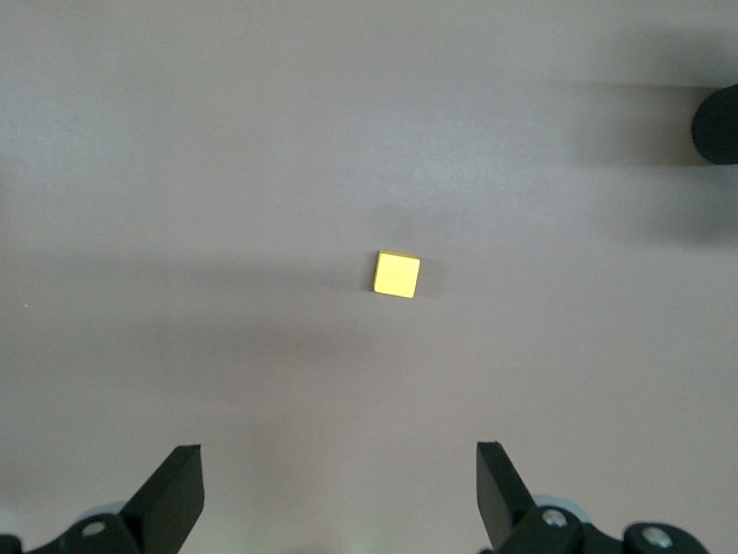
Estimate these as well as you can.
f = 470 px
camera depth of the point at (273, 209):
61.5 cm
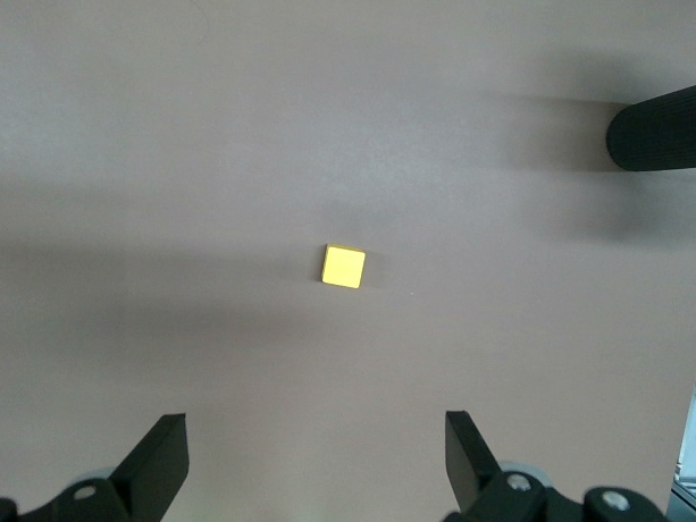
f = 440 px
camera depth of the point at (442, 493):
69.5 cm
